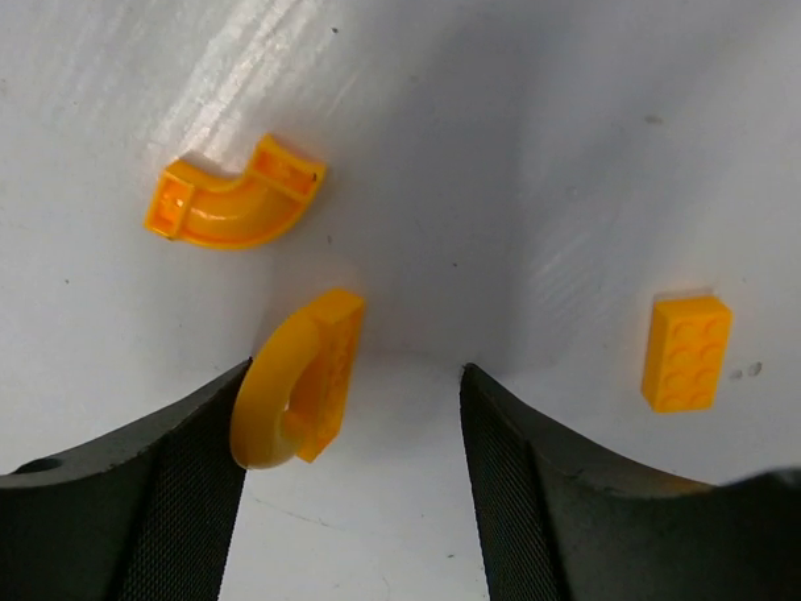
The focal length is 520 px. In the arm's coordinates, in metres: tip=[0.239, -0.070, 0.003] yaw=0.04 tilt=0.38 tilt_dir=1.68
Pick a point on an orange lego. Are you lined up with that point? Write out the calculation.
Orange lego: pixel (690, 327)
Going straight down, the gripper lands at: (357, 371)
Offset right in the picture ≈ 0.088 m
Offset up in the picture ≈ 0.020 m
Picture right, in the arm's axes = (cos(yaw), sin(yaw)) = (cos(0.04), sin(0.04)) = (0.999, 0.040)
Picture up, in the arm's axes = (-sin(yaw), cos(yaw)) = (-0.040, 0.999)
Move = offset right * picture right + offset up * picture up = 0.088 * (0.999, 0.040) + 0.020 * (-0.040, 0.999) = (0.087, 0.024) m
Target = tip + move = (0.239, -0.070) + (0.087, 0.024) = (0.326, -0.046) m
Distance to move = sqrt(0.087^2 + 0.024^2) = 0.090 m
Lined up (within 0.02 m)? 0.090 >= 0.02, so no
